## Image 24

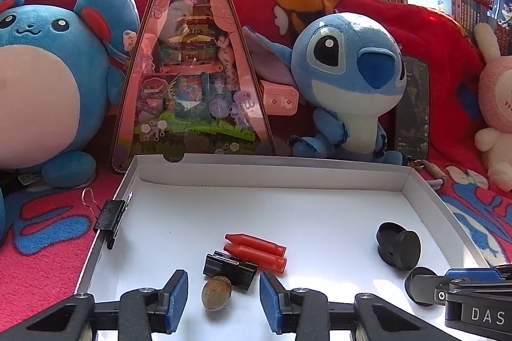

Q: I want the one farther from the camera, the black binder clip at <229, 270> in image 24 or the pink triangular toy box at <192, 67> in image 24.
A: The pink triangular toy box.
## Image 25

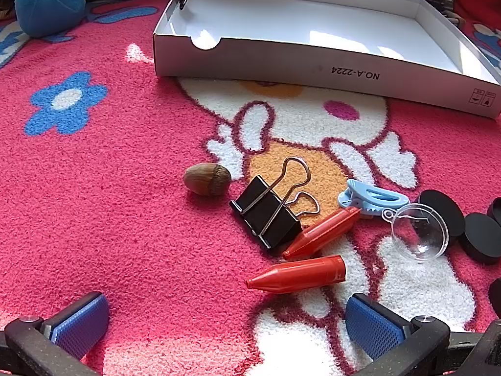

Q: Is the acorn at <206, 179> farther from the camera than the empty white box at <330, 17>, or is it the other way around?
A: The empty white box.
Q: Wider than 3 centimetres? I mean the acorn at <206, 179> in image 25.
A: No.
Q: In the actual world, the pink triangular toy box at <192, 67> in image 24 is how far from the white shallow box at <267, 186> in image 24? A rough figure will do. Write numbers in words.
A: Fourteen centimetres.
